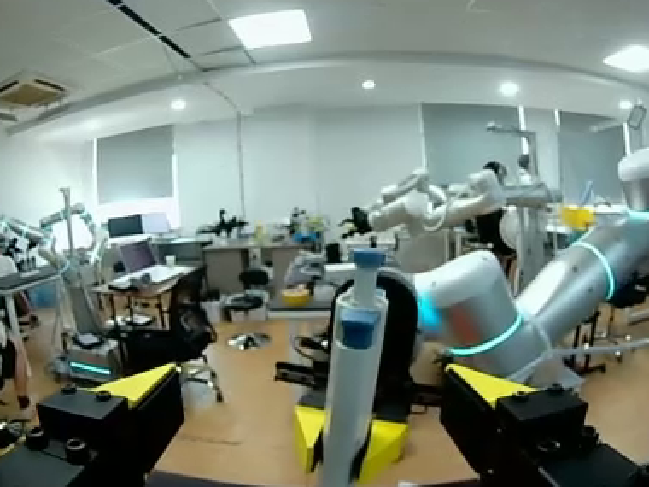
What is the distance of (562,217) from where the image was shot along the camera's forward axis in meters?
3.985

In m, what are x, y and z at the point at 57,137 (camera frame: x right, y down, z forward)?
(-4.076, -1.622, 4.275)

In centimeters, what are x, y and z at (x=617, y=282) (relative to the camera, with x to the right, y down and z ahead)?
(43.5, 5.9, 40.6)

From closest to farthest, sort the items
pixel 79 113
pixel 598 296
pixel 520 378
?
1. pixel 520 378
2. pixel 598 296
3. pixel 79 113

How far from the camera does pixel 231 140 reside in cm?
491.2

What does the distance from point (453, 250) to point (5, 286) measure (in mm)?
4970

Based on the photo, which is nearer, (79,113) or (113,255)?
(79,113)

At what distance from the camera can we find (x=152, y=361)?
2.090 metres

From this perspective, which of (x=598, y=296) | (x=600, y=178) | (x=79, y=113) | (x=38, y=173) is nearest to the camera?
(x=598, y=296)

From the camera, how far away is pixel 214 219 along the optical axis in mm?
5034

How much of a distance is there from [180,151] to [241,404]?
13.455ft

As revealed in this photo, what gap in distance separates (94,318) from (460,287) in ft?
9.001

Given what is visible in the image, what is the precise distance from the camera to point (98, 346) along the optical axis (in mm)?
2097

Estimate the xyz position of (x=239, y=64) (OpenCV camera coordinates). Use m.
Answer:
(-0.841, -1.817, 3.283)

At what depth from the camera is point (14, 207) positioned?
3.564m

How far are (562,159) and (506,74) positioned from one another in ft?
7.613

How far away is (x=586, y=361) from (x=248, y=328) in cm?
287.8

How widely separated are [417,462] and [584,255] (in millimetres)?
1452

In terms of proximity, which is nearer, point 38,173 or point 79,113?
point 79,113

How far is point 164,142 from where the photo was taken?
495.8cm

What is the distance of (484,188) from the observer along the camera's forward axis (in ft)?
4.532

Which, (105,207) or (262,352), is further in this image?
(105,207)

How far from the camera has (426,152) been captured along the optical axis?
190.52 inches
